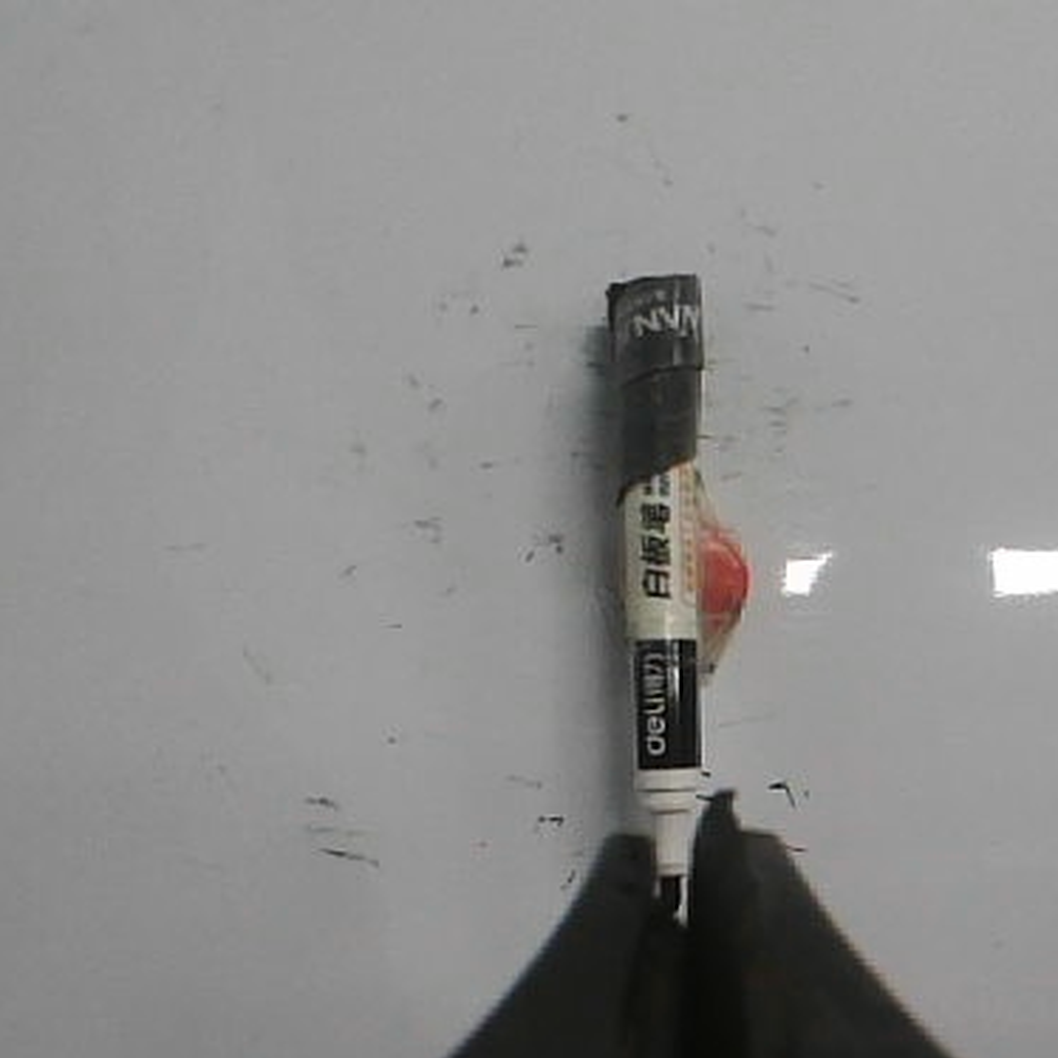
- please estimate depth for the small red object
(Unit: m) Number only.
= 0.312
